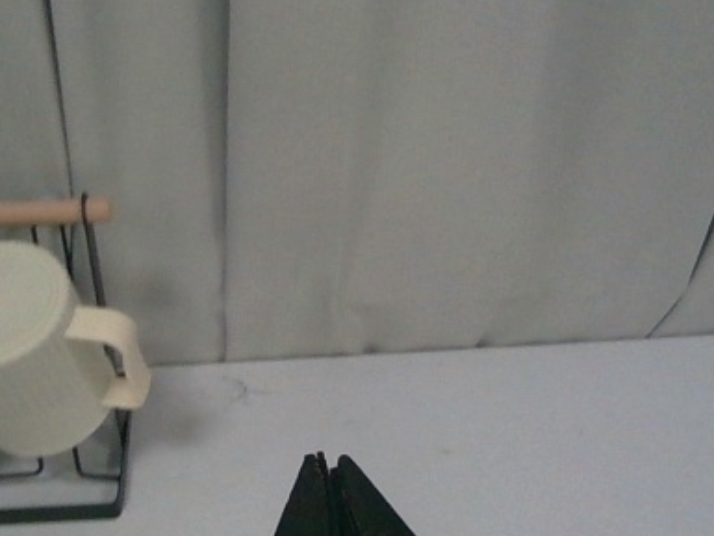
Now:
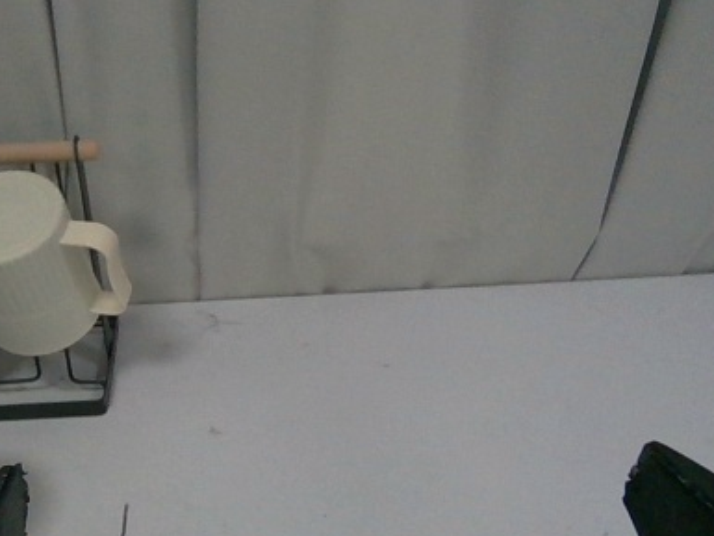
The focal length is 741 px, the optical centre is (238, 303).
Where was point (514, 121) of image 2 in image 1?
[600, 165]
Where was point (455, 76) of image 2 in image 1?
[534, 115]
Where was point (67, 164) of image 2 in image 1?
[74, 225]
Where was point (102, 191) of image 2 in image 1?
[115, 246]
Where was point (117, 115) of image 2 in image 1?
[133, 161]
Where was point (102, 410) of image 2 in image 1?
[116, 513]
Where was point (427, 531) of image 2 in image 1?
out of view
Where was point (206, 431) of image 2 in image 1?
out of view
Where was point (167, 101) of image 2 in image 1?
[192, 144]
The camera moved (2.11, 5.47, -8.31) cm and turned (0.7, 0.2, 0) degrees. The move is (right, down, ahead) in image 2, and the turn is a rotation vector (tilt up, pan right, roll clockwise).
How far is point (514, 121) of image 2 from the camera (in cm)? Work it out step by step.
Match in image 1: (600, 165)
Lens distortion: small
With the camera's turn undone = (600, 165) rotated by (-0.7, -0.2, 0) degrees = (596, 175)
Disparity in x = 596 - 514 = 82 px
Pixels from centre = 596 - 238 = 358 px
Depth = (focal length * move right - pixels from centre * move ahead) / disparity = (741 * 2.11 - 358 * (-8.31)) / 82 = (1563.51 - (-2974.98)) / 82 = 4538.49 / 82 = 55.3 cm
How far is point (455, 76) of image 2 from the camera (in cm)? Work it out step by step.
Match in image 1: (534, 115)
Lens distortion: small
With the camera's turn undone = (534, 115) rotated by (-0.7, -0.2, 0) degrees = (530, 125)
Disparity in x = 530 - 455 = 75 px
Pixels from centre = 530 - 238 = 292 px
Depth = (focal length * move right - pixels from centre * move ahead) / disparity = (741 * 2.11 - 292 * (-8.31)) / 75 = (1563.51 - (-2426.52)) / 75 = 3990.03 / 75 = 53.2 cm
